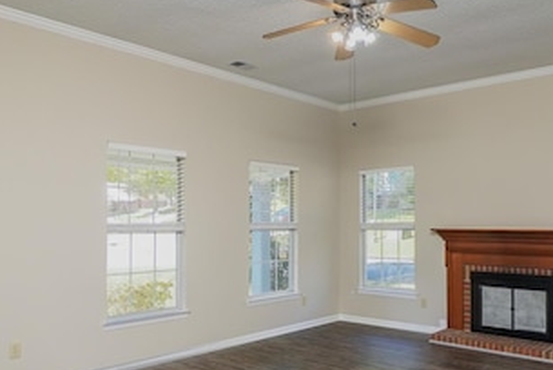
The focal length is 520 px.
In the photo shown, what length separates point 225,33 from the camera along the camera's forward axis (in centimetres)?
445

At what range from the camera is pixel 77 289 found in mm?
4383

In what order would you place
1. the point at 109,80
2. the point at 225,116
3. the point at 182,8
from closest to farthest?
the point at 182,8, the point at 109,80, the point at 225,116

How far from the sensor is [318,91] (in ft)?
20.8

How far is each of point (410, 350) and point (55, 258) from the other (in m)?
3.43

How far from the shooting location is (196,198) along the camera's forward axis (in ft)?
17.4

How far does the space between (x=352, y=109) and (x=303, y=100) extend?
80cm

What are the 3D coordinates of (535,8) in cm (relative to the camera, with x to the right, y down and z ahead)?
(189, -128, 375)

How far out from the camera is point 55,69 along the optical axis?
4397 millimetres

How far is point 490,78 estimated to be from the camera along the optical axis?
18.3 ft

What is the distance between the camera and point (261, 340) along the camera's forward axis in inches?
227

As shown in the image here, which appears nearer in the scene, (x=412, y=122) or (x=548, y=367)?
(x=548, y=367)

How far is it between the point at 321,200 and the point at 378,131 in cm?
113

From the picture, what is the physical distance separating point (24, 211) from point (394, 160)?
4.12 m

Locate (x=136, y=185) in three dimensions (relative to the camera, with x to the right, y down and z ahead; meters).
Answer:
(-1.26, 0.02, 4.92)

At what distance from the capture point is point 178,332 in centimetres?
507

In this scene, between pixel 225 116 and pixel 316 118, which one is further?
pixel 316 118

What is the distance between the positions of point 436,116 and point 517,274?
2034 millimetres

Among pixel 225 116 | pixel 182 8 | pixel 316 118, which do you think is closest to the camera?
pixel 182 8

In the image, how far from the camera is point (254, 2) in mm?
3818

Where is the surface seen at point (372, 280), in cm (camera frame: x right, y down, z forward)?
(127, 125, 667)

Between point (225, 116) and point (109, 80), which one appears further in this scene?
point (225, 116)

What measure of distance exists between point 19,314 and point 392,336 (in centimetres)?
380
